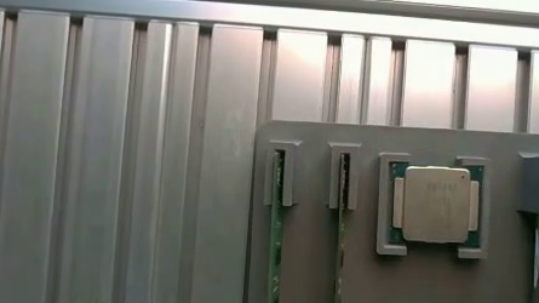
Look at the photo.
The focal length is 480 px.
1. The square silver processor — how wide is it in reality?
About 38 mm.
